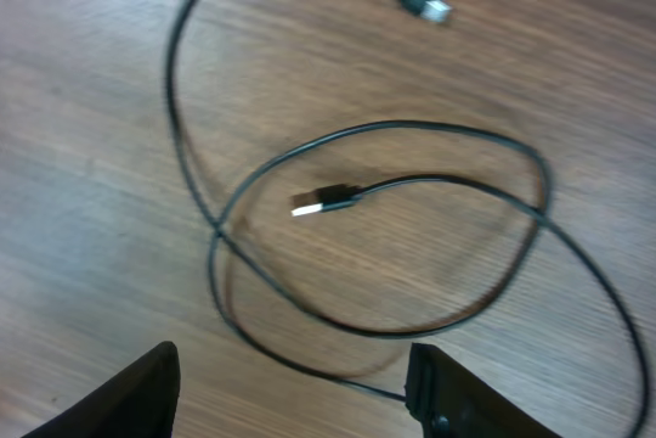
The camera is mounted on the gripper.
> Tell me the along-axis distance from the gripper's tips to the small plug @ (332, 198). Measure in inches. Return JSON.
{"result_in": 4.6}
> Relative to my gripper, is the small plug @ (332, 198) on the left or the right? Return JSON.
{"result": "right"}
